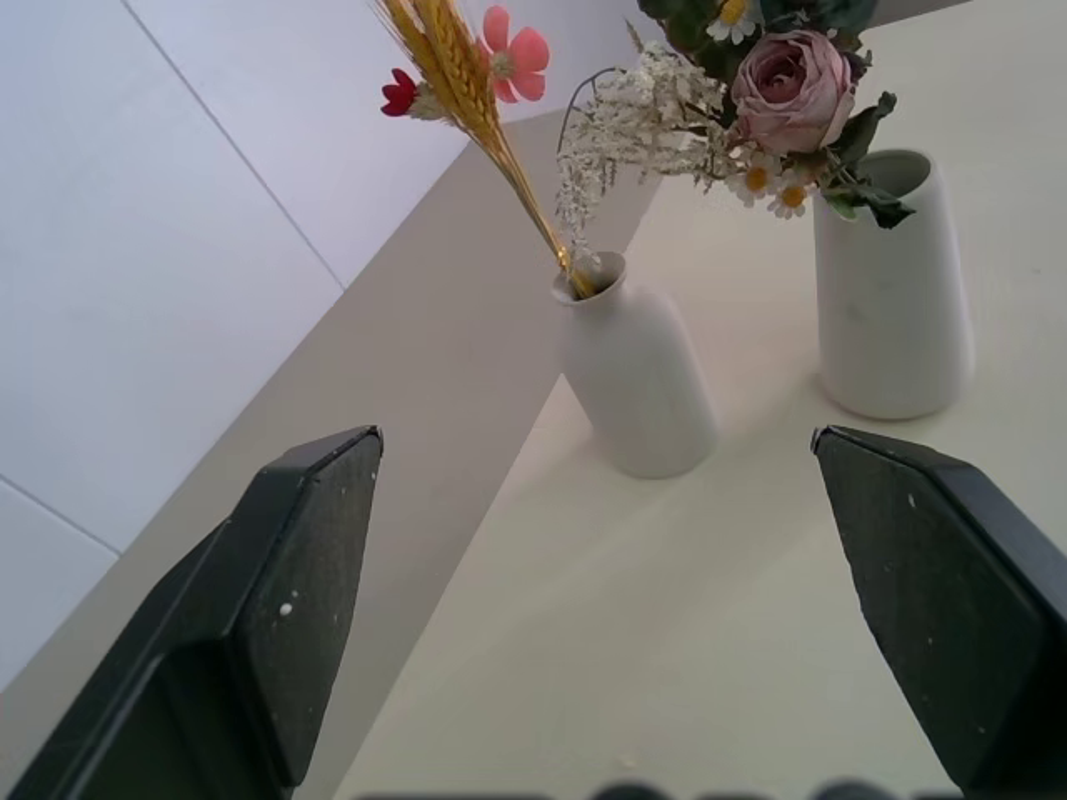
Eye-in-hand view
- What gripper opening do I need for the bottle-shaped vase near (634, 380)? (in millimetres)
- 76 millimetres
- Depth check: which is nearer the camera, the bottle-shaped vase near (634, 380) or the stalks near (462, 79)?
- the stalks
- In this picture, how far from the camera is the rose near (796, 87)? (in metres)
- 0.222 metres
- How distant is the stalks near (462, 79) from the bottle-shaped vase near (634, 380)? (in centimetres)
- 18.1 centimetres
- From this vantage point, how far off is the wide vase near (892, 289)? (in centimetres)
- 31.9 centimetres
